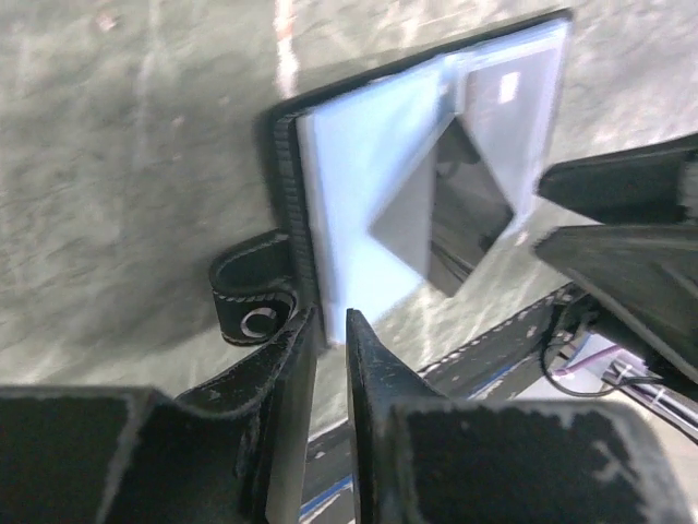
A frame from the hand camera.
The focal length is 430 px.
depth at point (x=592, y=210): 17.6cm
point (x=285, y=28) vs point (x=474, y=195) farther: Point (x=474, y=195)
point (x=205, y=401) z distance from camera: 7.4cm
camera-to-point (x=352, y=129) distance: 12.9cm
depth to point (x=381, y=306): 18.3cm
